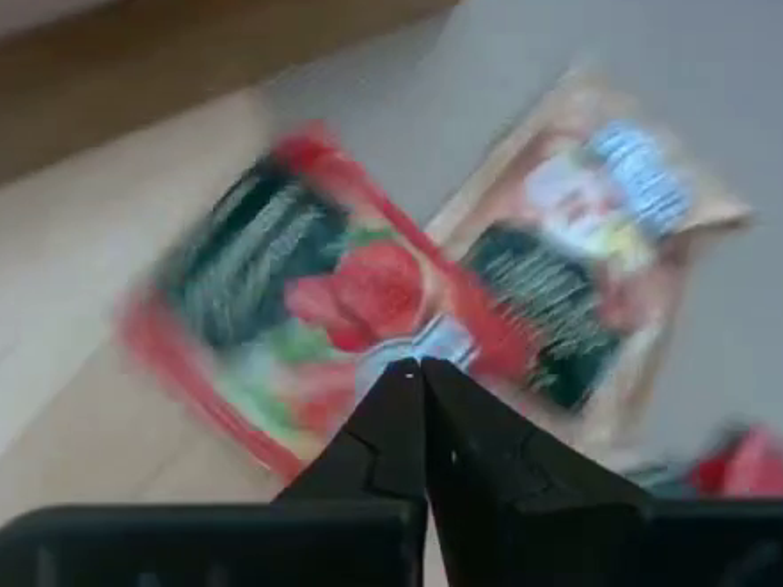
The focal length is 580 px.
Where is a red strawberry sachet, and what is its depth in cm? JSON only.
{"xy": [306, 291], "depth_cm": 12.9}
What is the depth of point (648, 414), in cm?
14.1
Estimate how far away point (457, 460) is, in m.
0.076
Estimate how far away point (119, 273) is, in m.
0.123
